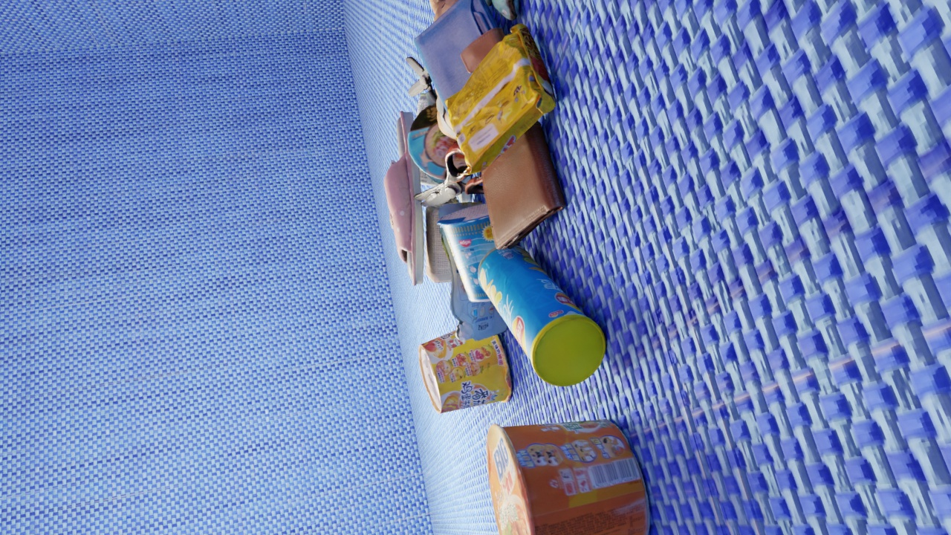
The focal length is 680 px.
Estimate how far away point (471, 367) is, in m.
0.99
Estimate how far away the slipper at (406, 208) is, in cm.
103.5
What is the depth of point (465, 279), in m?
0.91
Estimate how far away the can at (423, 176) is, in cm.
112.4
